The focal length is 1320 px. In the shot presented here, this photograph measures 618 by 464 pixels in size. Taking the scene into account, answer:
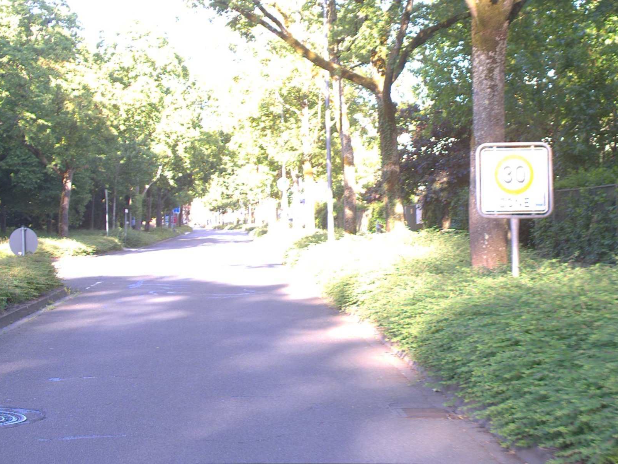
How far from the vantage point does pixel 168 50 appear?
67.9m

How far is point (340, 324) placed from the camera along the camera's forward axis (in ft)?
64.4

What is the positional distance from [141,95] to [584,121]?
3485 cm

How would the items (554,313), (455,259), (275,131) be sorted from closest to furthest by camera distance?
(554,313), (455,259), (275,131)

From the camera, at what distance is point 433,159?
154 feet

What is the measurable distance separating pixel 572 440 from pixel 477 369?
232cm

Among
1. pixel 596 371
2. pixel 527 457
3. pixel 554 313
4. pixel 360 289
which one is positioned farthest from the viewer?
pixel 360 289

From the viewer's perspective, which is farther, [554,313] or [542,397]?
[554,313]

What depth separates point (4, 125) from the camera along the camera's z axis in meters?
62.1

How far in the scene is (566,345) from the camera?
849 centimetres

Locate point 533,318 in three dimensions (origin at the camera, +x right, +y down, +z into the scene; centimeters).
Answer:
(164, 62, 968)

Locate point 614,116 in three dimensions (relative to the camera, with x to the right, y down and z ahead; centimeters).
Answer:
(769, -287, 3338)

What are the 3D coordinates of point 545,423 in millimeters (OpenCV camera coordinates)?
(1377, 1110, 7718)

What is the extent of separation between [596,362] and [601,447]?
1221 mm

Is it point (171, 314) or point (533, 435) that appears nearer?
point (533, 435)

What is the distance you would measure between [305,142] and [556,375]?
50215 millimetres

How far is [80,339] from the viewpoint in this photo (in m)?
17.0

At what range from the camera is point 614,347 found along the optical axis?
7256 millimetres

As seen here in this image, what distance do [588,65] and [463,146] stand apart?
15.8 metres

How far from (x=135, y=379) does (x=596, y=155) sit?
20.4 m

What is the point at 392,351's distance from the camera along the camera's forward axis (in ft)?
50.8

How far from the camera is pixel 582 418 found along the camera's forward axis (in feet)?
22.7
